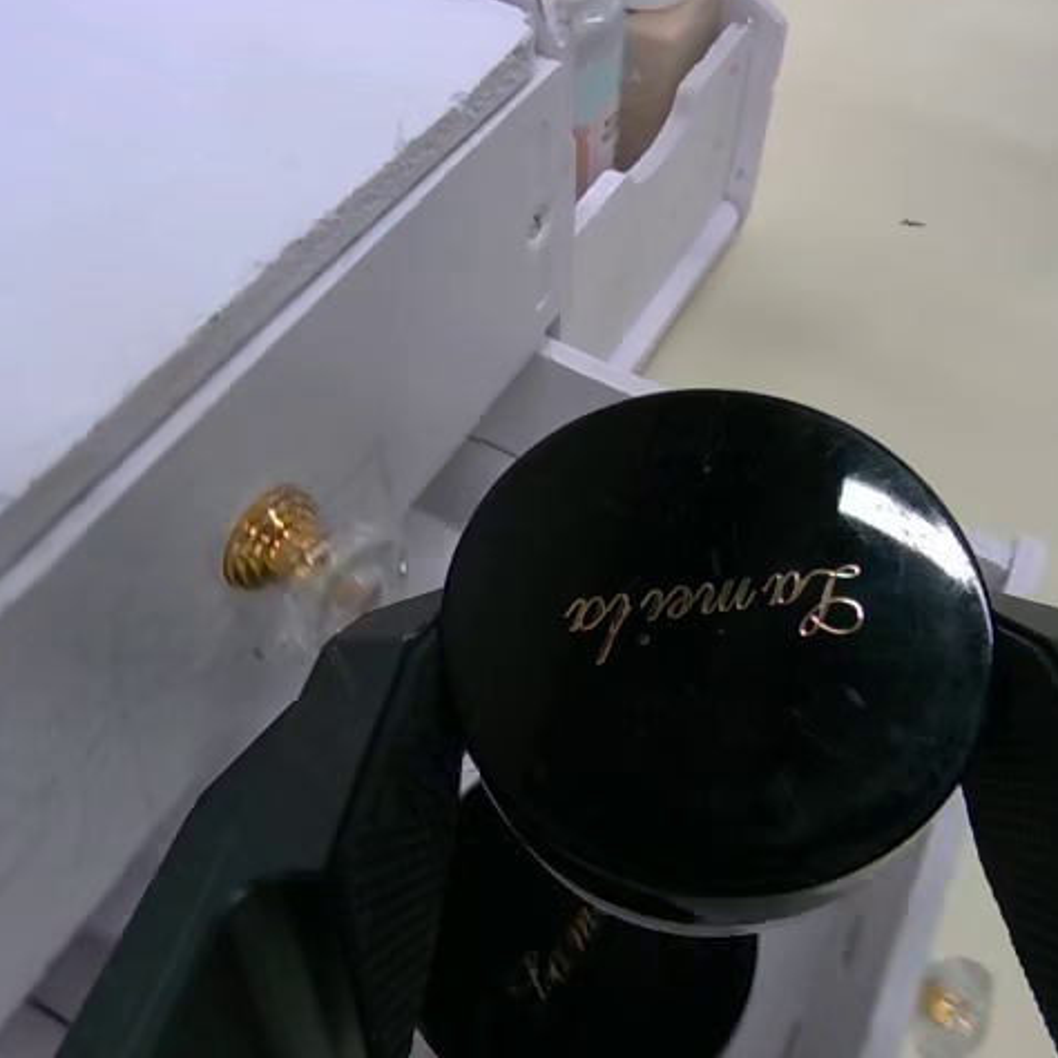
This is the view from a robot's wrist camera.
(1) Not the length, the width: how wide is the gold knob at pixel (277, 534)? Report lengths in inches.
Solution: 0.6
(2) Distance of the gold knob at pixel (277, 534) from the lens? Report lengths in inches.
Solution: 4.2
